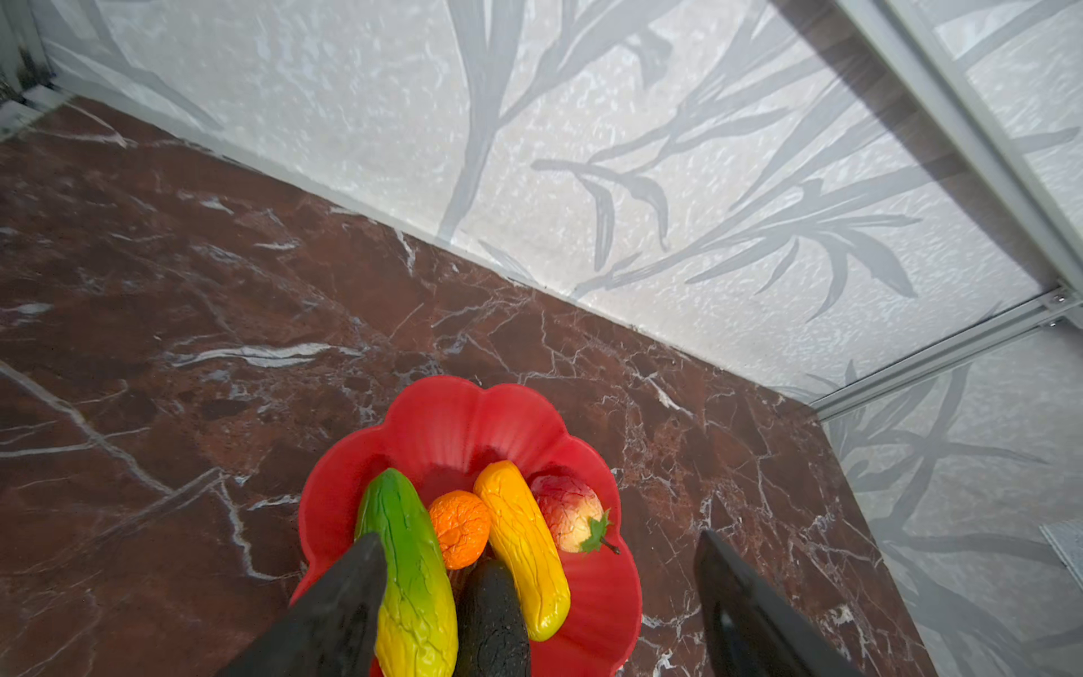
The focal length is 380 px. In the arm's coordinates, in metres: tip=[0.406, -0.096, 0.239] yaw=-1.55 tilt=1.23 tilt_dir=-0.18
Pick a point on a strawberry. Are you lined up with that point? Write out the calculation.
Strawberry: at (577, 520)
Going straight down, the gripper lands at: (361, 639)
Gap right in the image ≈ 0.131 m
Gap up in the image ≈ 0.070 m
Image right, in the arm's axes = (cos(yaw), sin(yaw)) = (cos(-1.55), sin(-1.55)) = (0.021, -1.000)
Image up, in the arm's axes = (-sin(yaw), cos(yaw)) = (1.000, 0.021)
Move = gap right × image right + gap up × image up = 0.131 × (0.021, -1.000) + 0.070 × (1.000, 0.021) = (0.073, -0.130) m
Target = tip + move = (0.406, -0.096) + (0.073, -0.130) = (0.479, -0.226) m
Length of the move = √(0.073² + (-0.130)²) = 0.149 m
Lined up (within 0.02 m)? 0.149 ≥ 0.02, so no
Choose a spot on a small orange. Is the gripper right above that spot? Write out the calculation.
Small orange: at (457, 511)
Going straight down, the gripper lands at: (361, 639)
Gap right in the image ≈ 0.038 m
Gap up in the image ≈ 0.068 m
Image right, in the arm's axes = (cos(yaw), sin(yaw)) = (cos(-1.55), sin(-1.55)) = (0.021, -1.000)
Image up, in the arm's axes = (-sin(yaw), cos(yaw)) = (1.000, 0.021)
Move = gap right × image right + gap up × image up = 0.038 × (0.021, -1.000) + 0.068 × (1.000, 0.021) = (0.069, -0.037) m
Target = tip + move = (0.406, -0.096) + (0.069, -0.037) = (0.475, -0.133) m
Length of the move = √(0.069² + (-0.037)²) = 0.078 m
Lined up (within 0.02 m)? 0.078 ≥ 0.02, so no
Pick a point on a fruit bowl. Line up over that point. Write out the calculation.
Fruit bowl: at (453, 426)
Going straight down, the gripper lands at: (361, 639)
Gap right in the image ≈ 0.031 m
Gap up in the image ≈ 0.135 m
Image right, in the arm's axes = (cos(yaw), sin(yaw)) = (cos(-1.55), sin(-1.55)) = (0.021, -1.000)
Image up, in the arm's axes = (-sin(yaw), cos(yaw)) = (1.000, 0.021)
Move = gap right × image right + gap up × image up = 0.031 × (0.021, -1.000) + 0.135 × (1.000, 0.021) = (0.136, -0.028) m
Target = tip + move = (0.406, -0.096) + (0.136, -0.028) = (0.542, -0.124) m
Length of the move = √(0.136² + (-0.028)²) = 0.139 m
Already lined up (within 0.02 m)? 0.139 ≥ 0.02, so no
